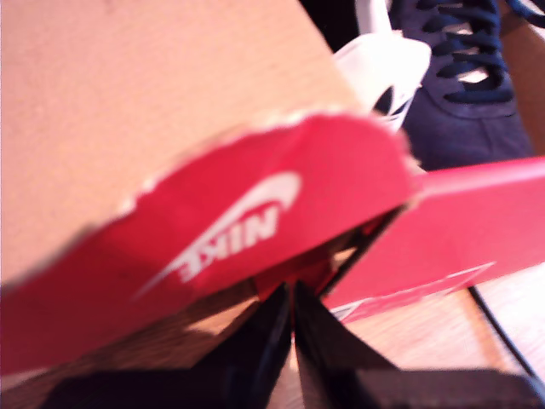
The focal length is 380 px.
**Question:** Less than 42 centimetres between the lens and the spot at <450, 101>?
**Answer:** yes

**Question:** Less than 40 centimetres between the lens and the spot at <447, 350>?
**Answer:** yes

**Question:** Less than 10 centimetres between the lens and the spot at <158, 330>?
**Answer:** no

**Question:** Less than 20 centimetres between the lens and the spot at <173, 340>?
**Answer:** yes

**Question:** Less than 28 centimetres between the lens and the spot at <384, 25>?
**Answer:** yes

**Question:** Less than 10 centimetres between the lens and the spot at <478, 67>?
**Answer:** no

